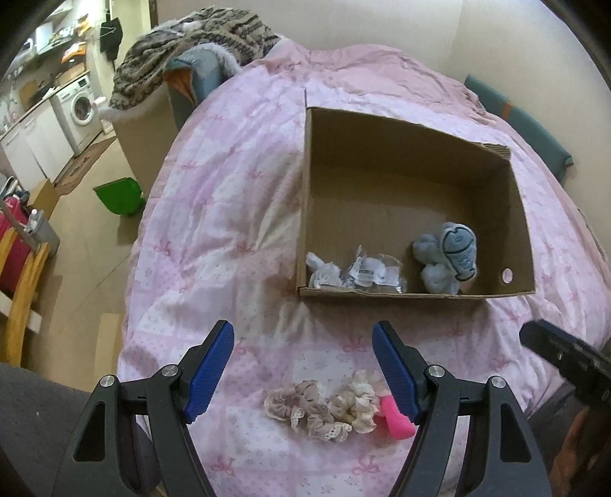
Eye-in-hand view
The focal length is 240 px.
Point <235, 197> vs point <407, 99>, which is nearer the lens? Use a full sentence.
Of point <235, 197> and point <407, 99>, the camera is closer to point <235, 197>.
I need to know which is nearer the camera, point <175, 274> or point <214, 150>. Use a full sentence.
Of point <175, 274> and point <214, 150>, the one in front from the camera's view is point <175, 274>.
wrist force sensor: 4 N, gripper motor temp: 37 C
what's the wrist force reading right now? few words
4 N at the wrist
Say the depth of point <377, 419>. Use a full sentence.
Point <377, 419> sits 17.6 cm from the camera.
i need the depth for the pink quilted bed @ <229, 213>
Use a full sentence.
Seen from the camera, the pink quilted bed @ <229, 213> lies at a depth of 30.0 cm.
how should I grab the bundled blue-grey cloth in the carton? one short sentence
Close the jaws gently around the middle of the bundle so it doesn't come undone.
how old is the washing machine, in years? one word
Unknown
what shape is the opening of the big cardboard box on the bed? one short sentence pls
It's roughly rectangular.
